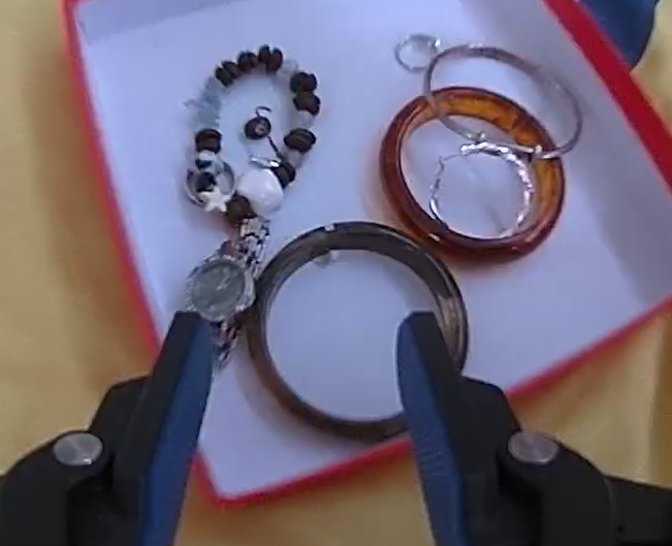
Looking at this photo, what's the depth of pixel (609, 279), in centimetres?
23.5 cm
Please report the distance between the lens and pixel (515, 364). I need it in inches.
8.6 in
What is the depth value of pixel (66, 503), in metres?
0.070 m
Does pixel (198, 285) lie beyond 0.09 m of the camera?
yes
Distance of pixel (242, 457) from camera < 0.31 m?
yes
